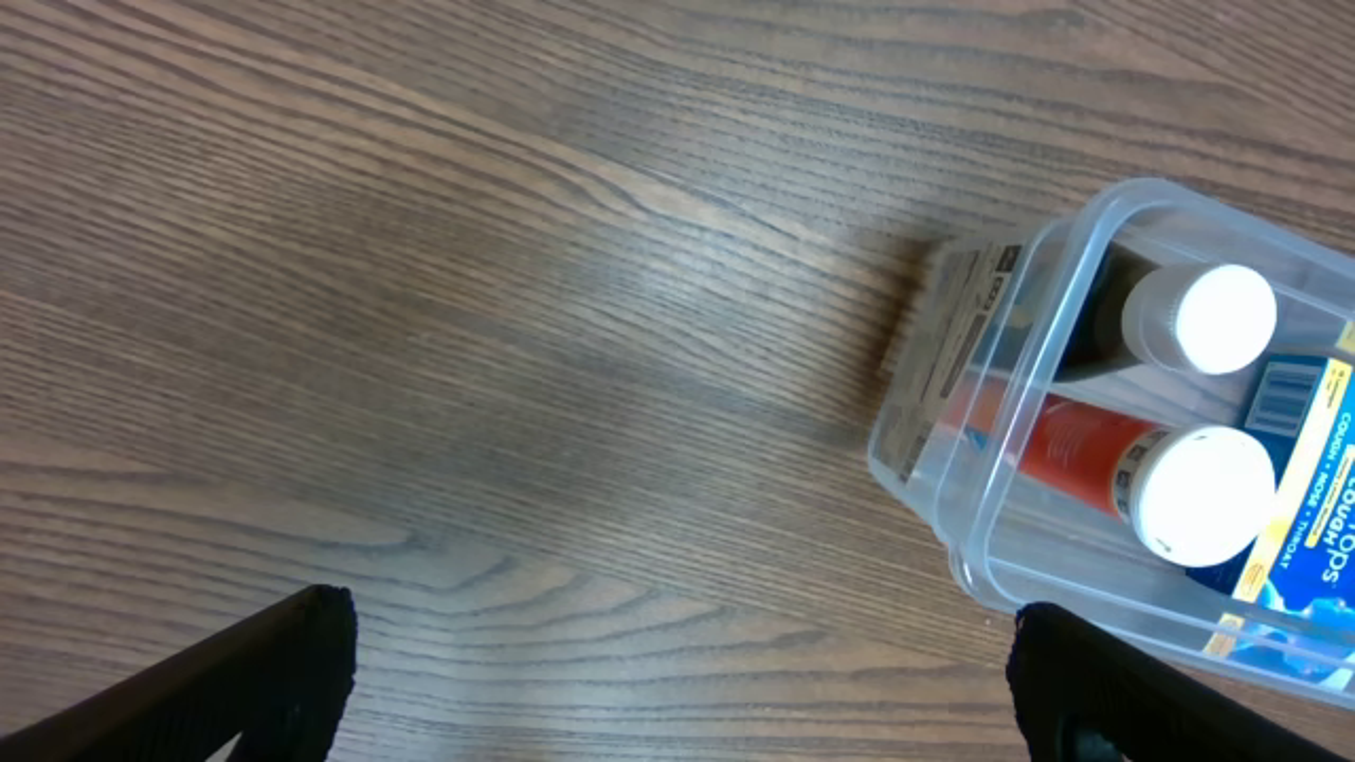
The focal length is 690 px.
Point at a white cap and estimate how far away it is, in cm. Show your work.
Position in the image: (1197, 320)
Endpoints: (1199, 265), (1199, 371)
Apparent size = 371 − 265 = 106 px
Physical size ≈ 2.8 cm
Depth = focal length × physical size ÷ apparent size = 690 × 2.8 ÷ 106 = 18.2 cm
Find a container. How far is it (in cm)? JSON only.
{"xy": [1042, 549], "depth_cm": 31.6}
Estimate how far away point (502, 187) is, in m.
0.26
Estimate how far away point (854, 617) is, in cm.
30.8
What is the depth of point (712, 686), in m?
0.30
